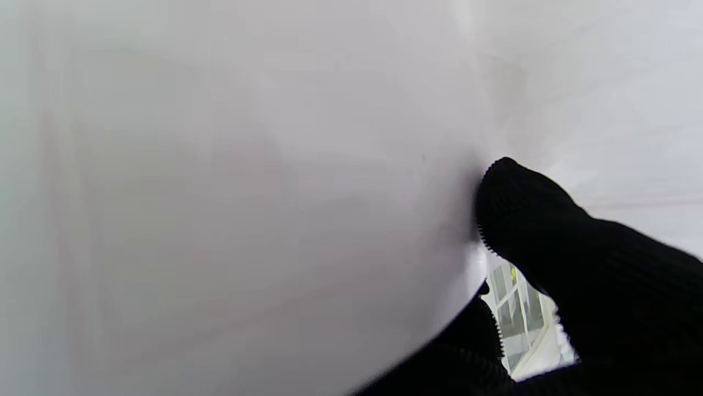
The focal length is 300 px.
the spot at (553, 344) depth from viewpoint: 74.8 centimetres
